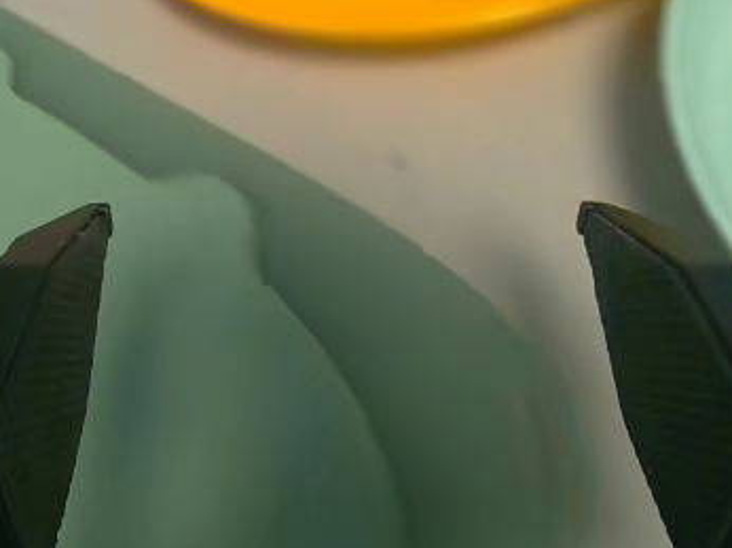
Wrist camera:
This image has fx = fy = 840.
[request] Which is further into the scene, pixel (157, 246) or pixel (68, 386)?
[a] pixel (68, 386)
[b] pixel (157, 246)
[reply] [b]
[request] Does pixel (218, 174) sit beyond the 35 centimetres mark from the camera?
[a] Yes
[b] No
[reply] [b]
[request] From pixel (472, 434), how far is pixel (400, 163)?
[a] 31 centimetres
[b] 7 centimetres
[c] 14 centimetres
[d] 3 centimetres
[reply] [b]
